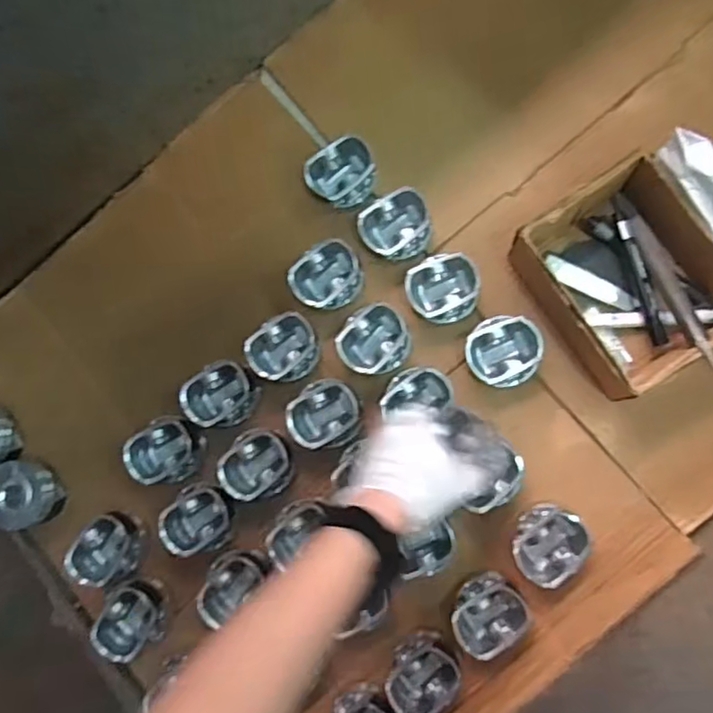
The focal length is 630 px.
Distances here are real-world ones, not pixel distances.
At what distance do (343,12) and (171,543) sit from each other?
0.628m

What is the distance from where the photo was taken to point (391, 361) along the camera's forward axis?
2.222 ft

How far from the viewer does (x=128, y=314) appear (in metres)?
0.751

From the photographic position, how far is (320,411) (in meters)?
0.717

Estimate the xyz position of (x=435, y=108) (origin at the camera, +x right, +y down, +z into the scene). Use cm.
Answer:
(9.2, -28.7, 72.8)

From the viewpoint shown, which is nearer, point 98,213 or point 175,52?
point 175,52

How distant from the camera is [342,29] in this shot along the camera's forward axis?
730 mm

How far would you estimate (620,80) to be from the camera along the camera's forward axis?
2.197 feet

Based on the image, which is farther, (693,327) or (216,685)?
(693,327)

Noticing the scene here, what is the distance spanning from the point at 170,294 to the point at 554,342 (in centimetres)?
45.0

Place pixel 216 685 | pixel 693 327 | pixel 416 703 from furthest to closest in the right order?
pixel 416 703 > pixel 693 327 > pixel 216 685

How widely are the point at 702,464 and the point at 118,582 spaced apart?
25.32 inches

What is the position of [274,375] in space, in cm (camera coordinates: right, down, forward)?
(-9.0, 2.1, 69.1)

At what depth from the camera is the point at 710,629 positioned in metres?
0.499

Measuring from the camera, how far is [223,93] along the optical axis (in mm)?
746

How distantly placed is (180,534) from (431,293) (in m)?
0.390

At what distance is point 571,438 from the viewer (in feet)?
2.245

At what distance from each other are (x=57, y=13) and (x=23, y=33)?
0.033 metres

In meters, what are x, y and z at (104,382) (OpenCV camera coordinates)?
(-0.299, 0.031, 0.748)

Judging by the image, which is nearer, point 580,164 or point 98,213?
point 580,164

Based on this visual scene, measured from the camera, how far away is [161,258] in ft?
2.476

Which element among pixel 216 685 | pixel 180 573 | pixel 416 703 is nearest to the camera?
pixel 216 685

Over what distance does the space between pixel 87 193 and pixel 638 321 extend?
64.3 centimetres
